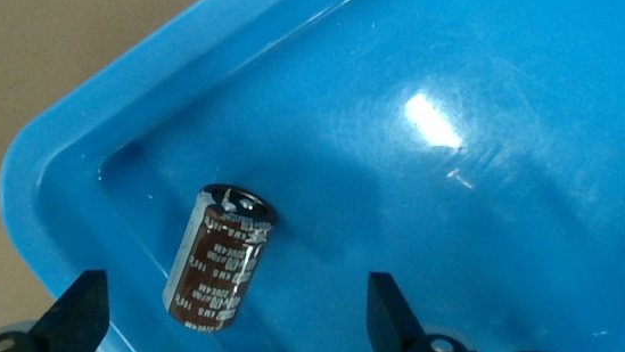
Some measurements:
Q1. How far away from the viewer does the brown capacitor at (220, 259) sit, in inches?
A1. That's 5.9 in.

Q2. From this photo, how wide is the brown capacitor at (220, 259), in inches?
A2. Close to 1.1 in.

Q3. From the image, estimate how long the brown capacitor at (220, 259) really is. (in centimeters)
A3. Approximately 5.3 cm.

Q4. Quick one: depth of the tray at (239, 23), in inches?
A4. I'd say 5.2 in.

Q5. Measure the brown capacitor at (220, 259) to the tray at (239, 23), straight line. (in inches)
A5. My estimate is 3.1 in.

